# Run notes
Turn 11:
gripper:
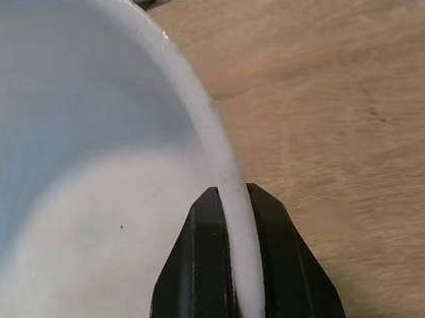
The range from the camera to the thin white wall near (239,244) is 7.1 cm.
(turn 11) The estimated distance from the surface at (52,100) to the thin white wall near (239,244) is 8.8 cm.
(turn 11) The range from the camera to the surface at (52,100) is 13.0 cm.
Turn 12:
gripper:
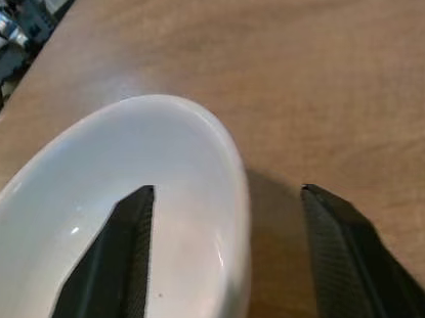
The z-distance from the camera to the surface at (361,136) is 15.8 cm.
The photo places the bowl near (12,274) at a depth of 18.7 cm.
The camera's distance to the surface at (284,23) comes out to 22.9 cm.
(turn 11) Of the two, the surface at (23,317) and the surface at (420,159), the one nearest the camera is the surface at (23,317).
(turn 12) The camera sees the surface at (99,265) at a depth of 7.4 cm.
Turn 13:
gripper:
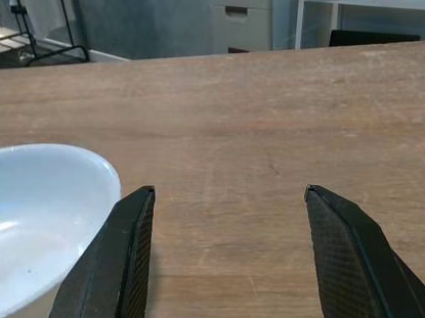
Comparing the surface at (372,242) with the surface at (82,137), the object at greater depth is the surface at (82,137).
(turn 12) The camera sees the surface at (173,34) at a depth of 29.7 cm.
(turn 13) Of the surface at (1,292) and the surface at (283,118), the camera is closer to the surface at (1,292).
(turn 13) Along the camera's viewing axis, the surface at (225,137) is 35.3 cm out.
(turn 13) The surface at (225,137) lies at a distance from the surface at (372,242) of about 27.5 cm.
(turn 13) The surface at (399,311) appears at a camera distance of 6.9 cm.
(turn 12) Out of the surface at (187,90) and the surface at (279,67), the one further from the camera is the surface at (187,90).
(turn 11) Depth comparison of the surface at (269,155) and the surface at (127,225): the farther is the surface at (269,155).
